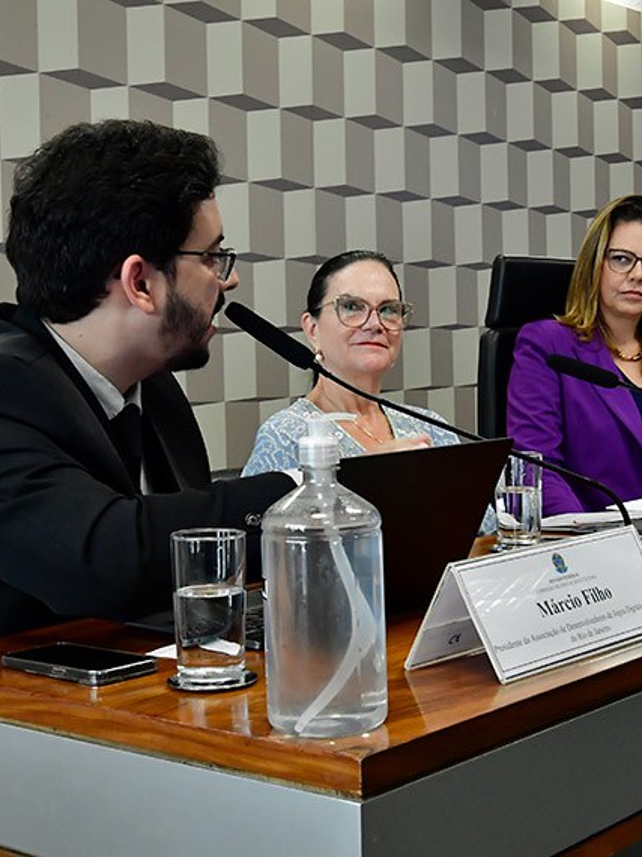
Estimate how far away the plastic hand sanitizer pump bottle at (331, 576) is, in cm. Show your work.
Opposite edges: (320, 415), (329, 737)
Real span ≈ 22.8 cm
Span in pixels = √((329 − 320)² + (737 − 415)²) = 322 px
Focal length ≈ 1330 px
Distance = focal length × real span / span in pixels = 1330 × 22.8 / 322 = 94.2 cm
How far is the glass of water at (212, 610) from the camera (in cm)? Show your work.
Opposite edges: (212, 528), (212, 692)
Real span ≈ 13.5 cm
Span in pixels = 692 − 528 = 164 px
Distance = focal length × real span / span in pixels = 1330 × 13.5 / 164 = 109.5 cm
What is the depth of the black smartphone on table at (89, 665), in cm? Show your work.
Opposite edges: (4, 654), (145, 675)
Real span ≈ 12.2 cm
Span in pixels = √((145 − 4)² + (675 − 654)²) = 143 px
Distance = focal length × real span / span in pixels = 1330 × 12.2 / 143 = 113.5 cm
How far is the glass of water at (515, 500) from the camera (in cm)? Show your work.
Opposite edges: (518, 452), (517, 547)
Real span ≈ 11.8 cm
Span in pixels = √((518 − 517)² + (547 − 452)²) = 95 px
Distance = focal length × real span / span in pixels = 1330 × 11.8 / 95 = 165.2 cm
